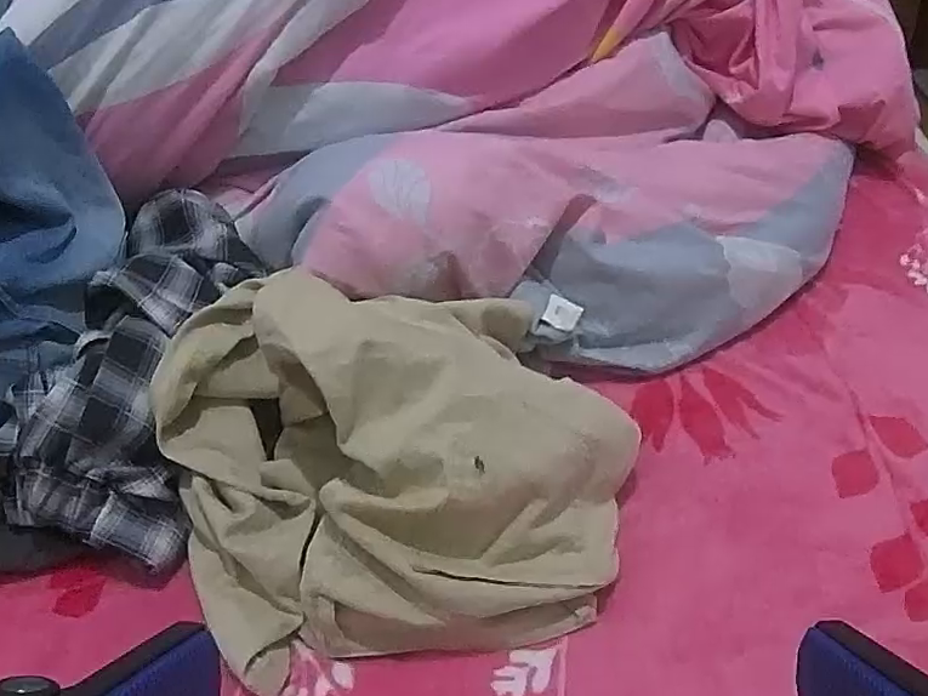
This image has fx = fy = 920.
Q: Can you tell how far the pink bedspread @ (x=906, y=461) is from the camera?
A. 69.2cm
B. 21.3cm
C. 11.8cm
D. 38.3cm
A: A.
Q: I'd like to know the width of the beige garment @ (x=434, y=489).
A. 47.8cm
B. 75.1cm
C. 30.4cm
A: C.
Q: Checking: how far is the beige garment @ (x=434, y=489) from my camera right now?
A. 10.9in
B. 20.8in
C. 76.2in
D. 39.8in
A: B.
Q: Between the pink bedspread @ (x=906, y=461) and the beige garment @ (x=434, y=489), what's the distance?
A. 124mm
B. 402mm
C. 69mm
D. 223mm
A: B.
